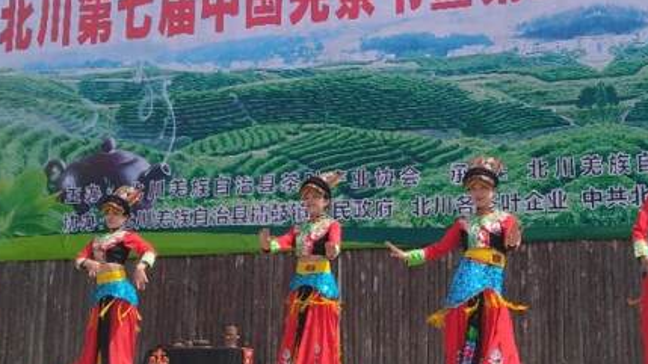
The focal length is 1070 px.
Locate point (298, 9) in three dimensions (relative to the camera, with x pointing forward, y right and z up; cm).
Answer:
(965, -23, 156)

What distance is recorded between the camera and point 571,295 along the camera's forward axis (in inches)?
345

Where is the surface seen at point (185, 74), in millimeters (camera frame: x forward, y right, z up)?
(9873, -1278, 988)

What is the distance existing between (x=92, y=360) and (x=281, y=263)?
334cm

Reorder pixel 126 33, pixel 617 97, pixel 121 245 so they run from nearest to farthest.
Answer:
pixel 121 245 < pixel 617 97 < pixel 126 33

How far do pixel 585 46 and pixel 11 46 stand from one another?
556 centimetres

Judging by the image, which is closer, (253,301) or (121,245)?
(121,245)

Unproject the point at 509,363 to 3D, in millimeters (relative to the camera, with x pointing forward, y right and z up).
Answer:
(5568, 959, -933)

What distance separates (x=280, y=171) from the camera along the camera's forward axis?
9.41m

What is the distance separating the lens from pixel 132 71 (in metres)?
10.1

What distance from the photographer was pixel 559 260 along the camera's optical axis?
28.9 ft

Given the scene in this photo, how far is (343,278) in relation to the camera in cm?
947

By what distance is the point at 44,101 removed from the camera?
10324 mm

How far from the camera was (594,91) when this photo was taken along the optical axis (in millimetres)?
8622

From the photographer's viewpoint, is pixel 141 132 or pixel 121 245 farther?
pixel 141 132

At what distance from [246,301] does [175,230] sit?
0.90 m

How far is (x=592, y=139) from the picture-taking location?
8.58m

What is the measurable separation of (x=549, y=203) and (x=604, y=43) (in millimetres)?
1393

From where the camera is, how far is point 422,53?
30.0ft

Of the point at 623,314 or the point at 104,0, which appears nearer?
the point at 623,314

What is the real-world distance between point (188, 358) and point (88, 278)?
144 cm

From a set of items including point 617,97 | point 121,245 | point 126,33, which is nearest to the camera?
point 121,245

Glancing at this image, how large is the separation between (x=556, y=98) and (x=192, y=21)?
3487mm
